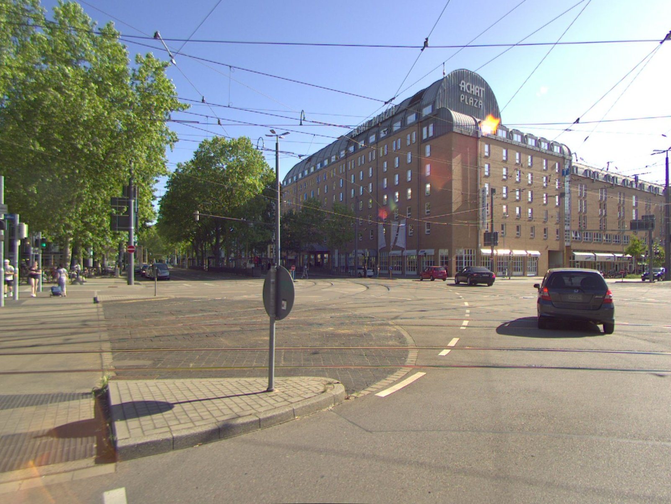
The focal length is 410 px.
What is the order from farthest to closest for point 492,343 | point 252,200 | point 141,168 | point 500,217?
1. point 500,217
2. point 252,200
3. point 141,168
4. point 492,343

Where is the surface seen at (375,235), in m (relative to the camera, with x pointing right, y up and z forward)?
(7.06, 2.76, 73.55)

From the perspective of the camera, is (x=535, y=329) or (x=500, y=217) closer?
(x=535, y=329)

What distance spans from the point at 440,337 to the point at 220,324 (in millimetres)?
5426

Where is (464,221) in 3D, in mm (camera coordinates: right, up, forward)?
(18188, 4175, 58800)

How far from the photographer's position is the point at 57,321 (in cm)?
1069

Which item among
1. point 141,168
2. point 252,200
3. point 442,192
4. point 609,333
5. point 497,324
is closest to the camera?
point 609,333

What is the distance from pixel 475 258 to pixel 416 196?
12338 millimetres

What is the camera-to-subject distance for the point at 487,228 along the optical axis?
202 ft

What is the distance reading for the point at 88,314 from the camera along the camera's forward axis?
11.9 metres

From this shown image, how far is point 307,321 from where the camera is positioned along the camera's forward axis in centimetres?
1083

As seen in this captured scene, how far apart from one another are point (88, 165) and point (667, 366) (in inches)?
1407

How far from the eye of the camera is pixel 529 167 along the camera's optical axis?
6787 cm

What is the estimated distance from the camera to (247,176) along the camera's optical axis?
51.4 metres

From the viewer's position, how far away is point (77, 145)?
27.6m

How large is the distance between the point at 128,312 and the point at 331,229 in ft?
146

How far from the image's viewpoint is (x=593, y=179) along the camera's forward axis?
80.1 meters

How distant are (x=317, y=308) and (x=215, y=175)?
151 ft

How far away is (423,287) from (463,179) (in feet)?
125

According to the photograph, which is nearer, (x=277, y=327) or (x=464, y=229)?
(x=277, y=327)

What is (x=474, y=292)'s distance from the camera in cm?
2211

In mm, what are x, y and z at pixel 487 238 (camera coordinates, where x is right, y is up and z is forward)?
(22336, 1908, 61506)

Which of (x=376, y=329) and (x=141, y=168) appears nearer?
(x=376, y=329)
